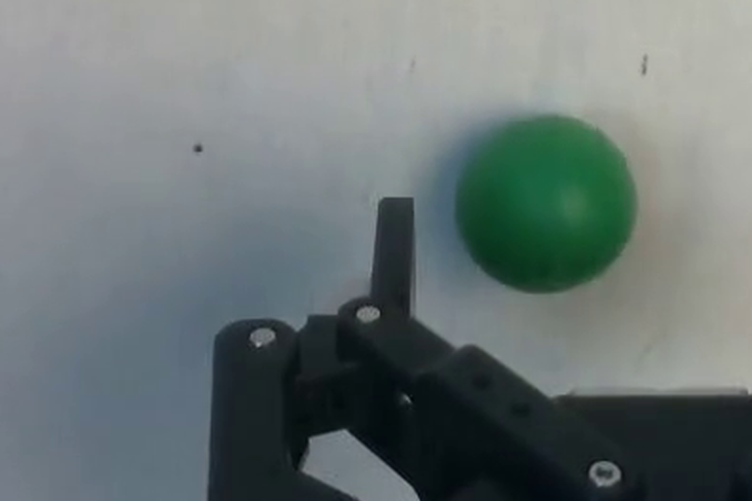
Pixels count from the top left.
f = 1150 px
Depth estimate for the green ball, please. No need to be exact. 0.27 meters
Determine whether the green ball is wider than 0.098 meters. no
